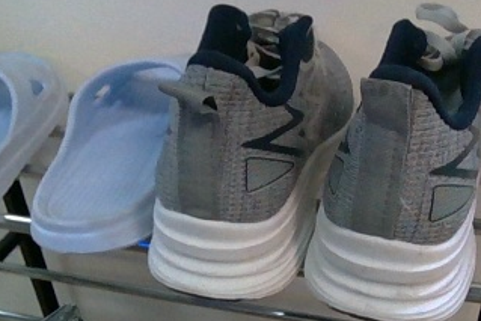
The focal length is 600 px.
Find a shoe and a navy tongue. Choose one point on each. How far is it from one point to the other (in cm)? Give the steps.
Shoe: pixel (261, 106), depth ~ 28.1 cm
Navy tongue: pixel (228, 27), depth ~ 30.4 cm
Offset in the image plane ~ 4.7 cm
Depth offset = 30.4 - 28.1 = 2.3 cm
Distance = sqrt(offset in the image plane**2 + depth offset**2) = sqrt(4.7**2 + 2.3**2) = 5.2 cm
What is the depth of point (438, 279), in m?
0.289
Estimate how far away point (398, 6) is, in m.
0.490
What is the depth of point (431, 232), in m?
0.279
